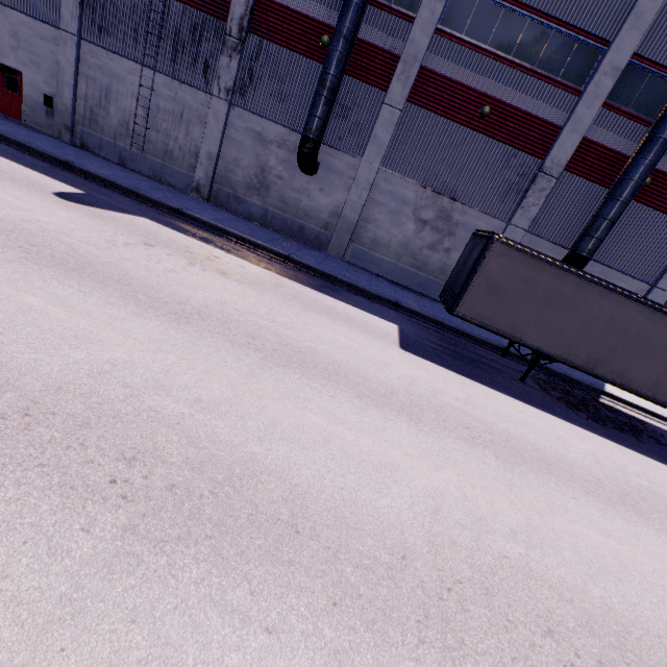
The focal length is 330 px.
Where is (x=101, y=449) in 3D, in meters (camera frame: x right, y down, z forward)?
(-2.50, 1.25, 3.60)

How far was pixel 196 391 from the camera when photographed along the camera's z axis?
196 inches

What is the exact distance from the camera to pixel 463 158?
16.1 meters

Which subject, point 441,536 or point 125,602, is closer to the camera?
point 125,602

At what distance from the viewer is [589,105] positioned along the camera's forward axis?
1464 cm

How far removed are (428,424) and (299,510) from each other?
366 centimetres

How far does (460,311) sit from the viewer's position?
11.2m

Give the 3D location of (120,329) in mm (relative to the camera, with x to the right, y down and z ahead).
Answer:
(-3577, -61, 5598)

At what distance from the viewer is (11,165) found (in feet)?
37.7

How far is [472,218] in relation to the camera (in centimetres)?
1695

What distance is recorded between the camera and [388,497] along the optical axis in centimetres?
456

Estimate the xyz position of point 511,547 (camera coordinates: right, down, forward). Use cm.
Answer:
(245, 296, 461)

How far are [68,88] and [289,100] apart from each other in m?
11.6

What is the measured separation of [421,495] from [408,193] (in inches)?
613

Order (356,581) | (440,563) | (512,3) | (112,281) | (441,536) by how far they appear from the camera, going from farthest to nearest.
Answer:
(512,3), (112,281), (441,536), (440,563), (356,581)

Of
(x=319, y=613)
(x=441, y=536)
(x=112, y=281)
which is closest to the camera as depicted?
(x=319, y=613)

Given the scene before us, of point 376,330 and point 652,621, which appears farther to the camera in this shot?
point 376,330

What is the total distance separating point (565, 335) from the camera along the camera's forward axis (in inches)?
429

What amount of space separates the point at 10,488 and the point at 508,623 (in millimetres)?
5110

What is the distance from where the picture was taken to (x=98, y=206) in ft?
36.2

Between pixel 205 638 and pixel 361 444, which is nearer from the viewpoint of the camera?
pixel 205 638

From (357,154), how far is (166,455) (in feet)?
55.0

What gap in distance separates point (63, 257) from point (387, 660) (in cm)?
866
